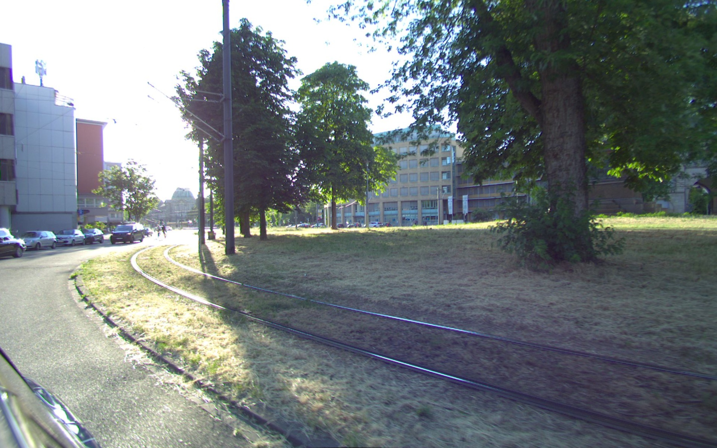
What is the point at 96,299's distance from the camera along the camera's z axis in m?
7.86

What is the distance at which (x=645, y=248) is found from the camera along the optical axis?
1074 centimetres

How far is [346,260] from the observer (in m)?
12.1

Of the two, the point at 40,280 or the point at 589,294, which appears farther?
the point at 40,280

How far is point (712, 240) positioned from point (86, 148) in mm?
91070

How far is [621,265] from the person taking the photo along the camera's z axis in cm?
760

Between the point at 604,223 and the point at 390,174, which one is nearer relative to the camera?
the point at 604,223

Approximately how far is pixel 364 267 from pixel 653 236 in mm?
10854

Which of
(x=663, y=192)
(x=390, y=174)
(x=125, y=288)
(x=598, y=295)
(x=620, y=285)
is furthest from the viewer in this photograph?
(x=390, y=174)

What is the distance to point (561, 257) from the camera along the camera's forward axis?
26.6 ft

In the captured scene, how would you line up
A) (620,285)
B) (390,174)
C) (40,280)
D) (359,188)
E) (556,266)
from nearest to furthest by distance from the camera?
(620,285), (556,266), (40,280), (359,188), (390,174)

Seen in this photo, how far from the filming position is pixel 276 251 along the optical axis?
54.2 ft

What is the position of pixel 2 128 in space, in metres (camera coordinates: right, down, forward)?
(-30.78, -8.06, 32.76)

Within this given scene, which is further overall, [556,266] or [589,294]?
[556,266]

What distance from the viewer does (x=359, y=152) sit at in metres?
33.3

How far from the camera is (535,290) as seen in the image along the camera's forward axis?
656cm

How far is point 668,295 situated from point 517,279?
89.3 inches

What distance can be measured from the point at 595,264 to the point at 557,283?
4.55ft

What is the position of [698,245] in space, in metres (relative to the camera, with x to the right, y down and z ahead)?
(9.81, 0.64, 10.59)

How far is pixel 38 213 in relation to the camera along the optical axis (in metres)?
45.2

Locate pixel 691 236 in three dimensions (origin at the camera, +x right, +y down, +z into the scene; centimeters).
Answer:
(1177, 45, 1297)

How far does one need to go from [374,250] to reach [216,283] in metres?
6.09

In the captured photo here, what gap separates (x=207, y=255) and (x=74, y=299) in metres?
9.48
